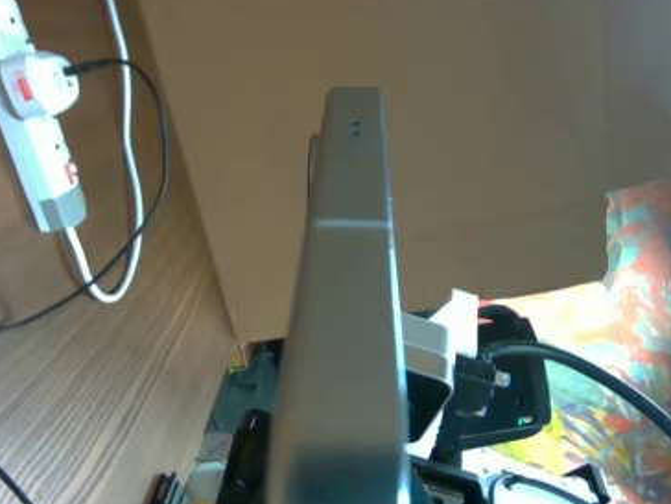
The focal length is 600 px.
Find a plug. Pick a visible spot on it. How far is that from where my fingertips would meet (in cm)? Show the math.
Where the fingertips would meet: at (343, 477), depth ≈ 9.5 cm
Plug: at (39, 85), depth ≈ 46.6 cm
Ahead = object depth - fingertip depth = 46.6 - 9.5 = 37.1 cm
Right of the fingertips ≈ -24.2 cm
Down from the fingertips ≈ -17.5 cm
Distance = √(ahead² + right² + down²) = √(37.1² + (-24.2)² + (-17.5)²) = 47.6 cm
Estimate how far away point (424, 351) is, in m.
0.188
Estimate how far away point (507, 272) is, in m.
0.996
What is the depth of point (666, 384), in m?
2.872
